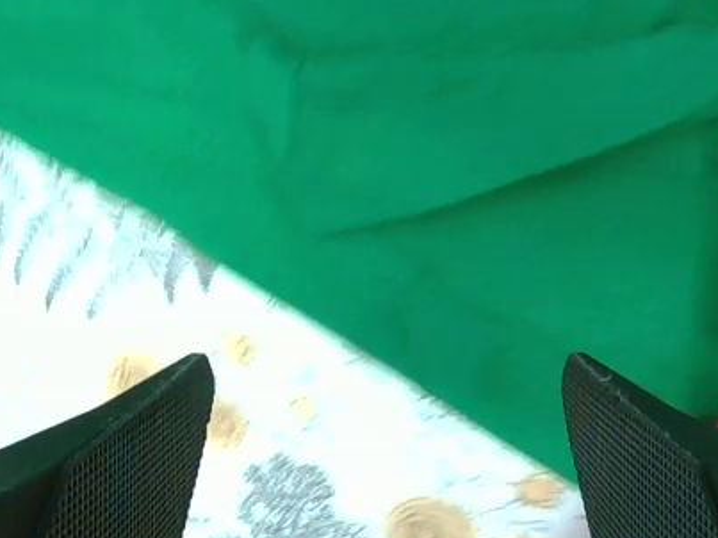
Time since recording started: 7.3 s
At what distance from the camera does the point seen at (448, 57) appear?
Approx. 24.2 centimeters.
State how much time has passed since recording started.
7.3 s
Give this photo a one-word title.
Fabric
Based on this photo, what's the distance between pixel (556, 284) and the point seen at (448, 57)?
Approx. 8.9 centimeters.
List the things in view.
Green fabric, a white patterned surface and two dark gripper fingers.
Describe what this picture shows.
A piece of green fabric with a few creases lies on a white patterned surface, seen between two dark, ridged gripper fingers.
